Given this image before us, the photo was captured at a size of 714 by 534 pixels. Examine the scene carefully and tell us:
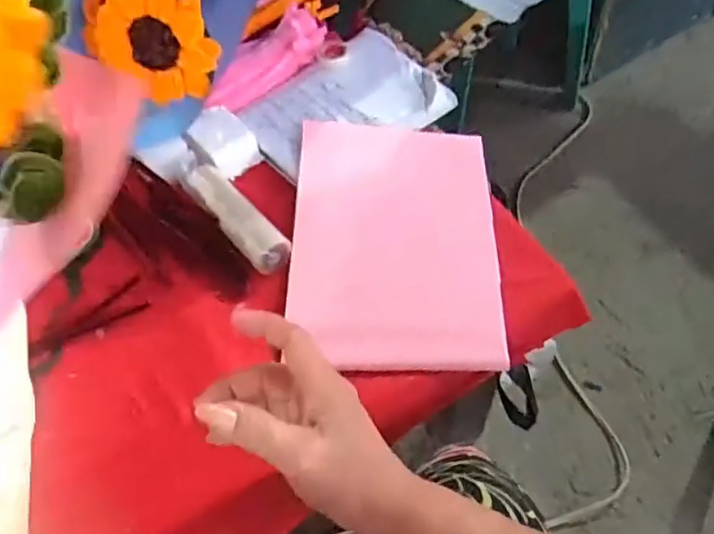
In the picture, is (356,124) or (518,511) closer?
(518,511)

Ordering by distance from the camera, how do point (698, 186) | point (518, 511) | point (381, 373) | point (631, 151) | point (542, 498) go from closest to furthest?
point (518, 511)
point (381, 373)
point (542, 498)
point (698, 186)
point (631, 151)

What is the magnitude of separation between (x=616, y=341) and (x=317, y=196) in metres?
0.653

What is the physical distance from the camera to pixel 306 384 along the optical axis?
34.5cm

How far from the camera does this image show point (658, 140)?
134.1 cm

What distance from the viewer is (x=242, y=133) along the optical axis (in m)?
0.623

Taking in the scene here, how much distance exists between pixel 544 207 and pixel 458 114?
0.923 ft

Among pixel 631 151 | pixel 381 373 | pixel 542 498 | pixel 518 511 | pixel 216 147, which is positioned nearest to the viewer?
pixel 518 511

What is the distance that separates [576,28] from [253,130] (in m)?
0.782

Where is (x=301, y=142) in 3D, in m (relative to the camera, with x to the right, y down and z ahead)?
(-0.053, -0.120, 0.620)

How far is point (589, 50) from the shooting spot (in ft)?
4.008

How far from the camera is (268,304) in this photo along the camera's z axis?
549 millimetres

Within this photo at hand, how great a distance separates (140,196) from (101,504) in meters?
0.265

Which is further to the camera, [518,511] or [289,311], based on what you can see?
[289,311]

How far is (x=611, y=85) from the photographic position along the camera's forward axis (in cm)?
138.3

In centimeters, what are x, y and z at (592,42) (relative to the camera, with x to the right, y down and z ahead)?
(44.6, -42.5, 121.3)

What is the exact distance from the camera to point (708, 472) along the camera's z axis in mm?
934

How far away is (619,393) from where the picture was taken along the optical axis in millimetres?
1002

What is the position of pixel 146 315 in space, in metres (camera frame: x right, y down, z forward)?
(-0.177, 0.041, 0.538)

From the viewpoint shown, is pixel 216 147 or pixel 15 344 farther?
pixel 216 147

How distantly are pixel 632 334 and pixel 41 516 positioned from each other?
3.021 ft

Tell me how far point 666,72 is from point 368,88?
3.344ft

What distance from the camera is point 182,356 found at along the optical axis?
0.522 m
